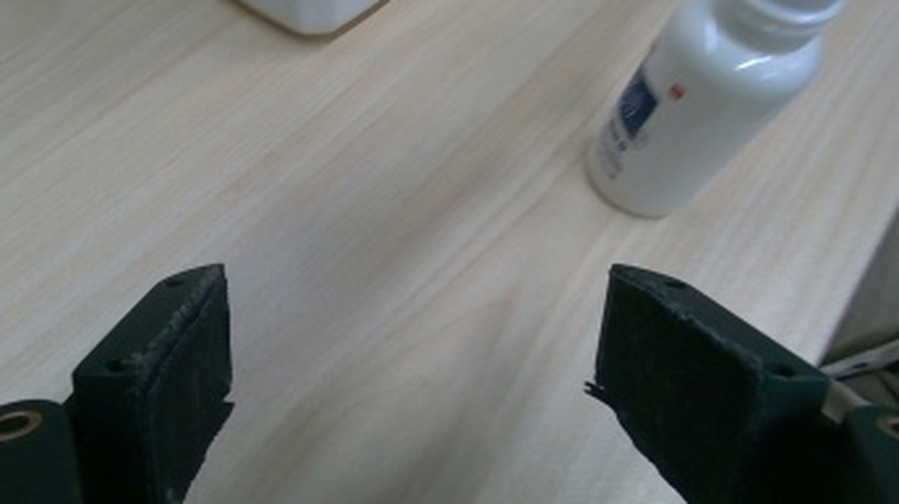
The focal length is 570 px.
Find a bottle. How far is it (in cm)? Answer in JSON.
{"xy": [714, 79], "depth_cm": 11.5}
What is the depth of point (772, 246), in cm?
15.6
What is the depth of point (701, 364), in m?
0.074
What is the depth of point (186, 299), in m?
0.083
